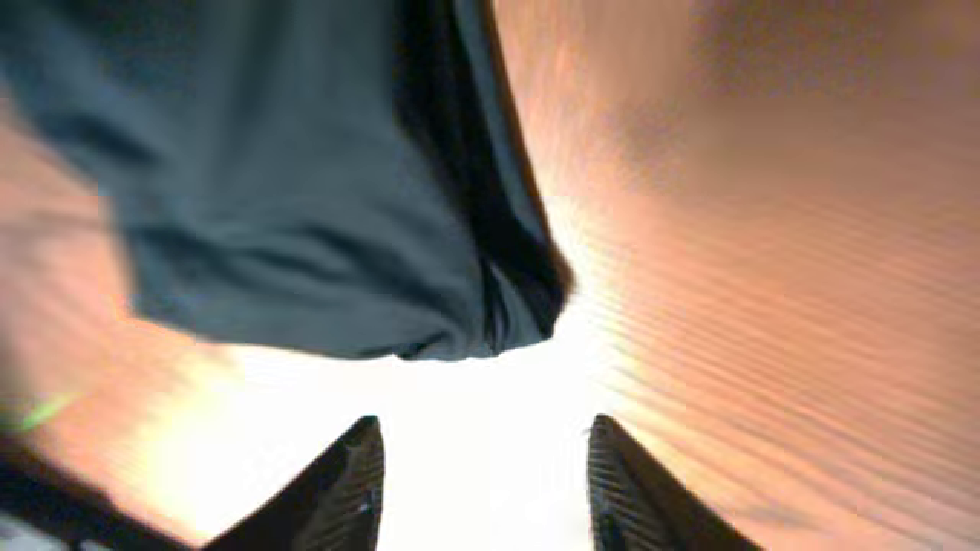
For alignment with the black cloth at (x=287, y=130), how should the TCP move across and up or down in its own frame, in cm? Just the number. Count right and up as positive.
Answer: (-8.3, 4.0)
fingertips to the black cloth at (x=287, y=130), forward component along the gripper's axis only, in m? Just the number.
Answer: 0.138
